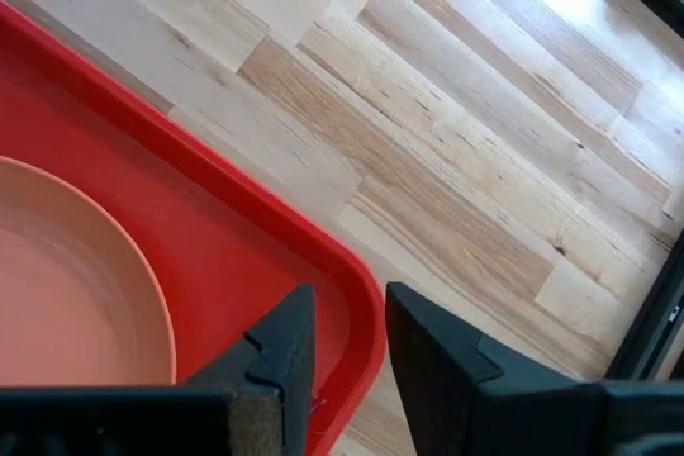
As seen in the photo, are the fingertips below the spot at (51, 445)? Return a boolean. false
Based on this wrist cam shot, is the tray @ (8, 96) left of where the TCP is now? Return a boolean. true
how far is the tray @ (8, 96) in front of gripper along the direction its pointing 0.181 m
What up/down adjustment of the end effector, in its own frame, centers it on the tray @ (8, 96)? 0.044 m up
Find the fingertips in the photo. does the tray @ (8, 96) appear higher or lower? higher
